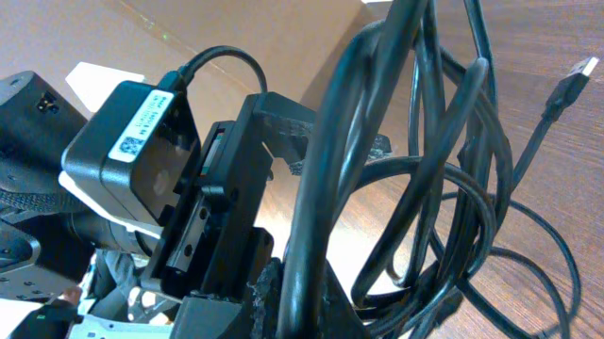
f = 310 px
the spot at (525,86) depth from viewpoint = 457 millimeters
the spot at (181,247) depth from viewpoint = 146 millimeters
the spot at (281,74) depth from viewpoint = 921 millimeters
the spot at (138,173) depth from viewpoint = 99 millimeters
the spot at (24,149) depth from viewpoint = 146 millimeters
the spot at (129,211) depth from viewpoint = 114 millimeters
